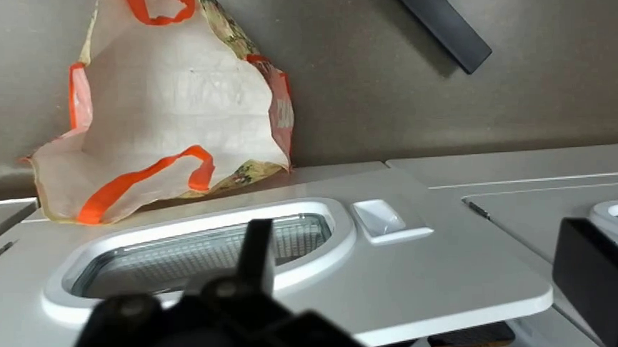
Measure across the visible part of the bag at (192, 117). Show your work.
Physical span ≈ 35.9 cm
Endpoints: (70, 67), (289, 157)
Span in pixels = √((289 - 70)² + (157 - 67)²) = 237 px
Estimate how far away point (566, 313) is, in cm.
50.8
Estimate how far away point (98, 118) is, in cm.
106.1
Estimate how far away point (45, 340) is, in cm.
46.1
